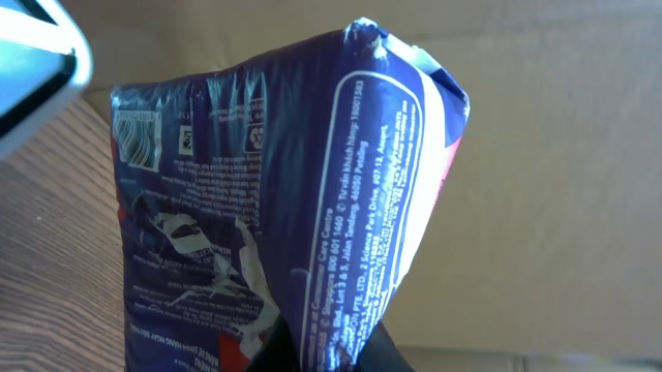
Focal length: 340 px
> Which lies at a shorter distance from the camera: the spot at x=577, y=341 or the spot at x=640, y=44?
The spot at x=640, y=44.
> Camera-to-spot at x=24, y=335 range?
0.206m.
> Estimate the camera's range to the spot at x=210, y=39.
0.225m.
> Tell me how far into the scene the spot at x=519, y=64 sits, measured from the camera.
0.212m.
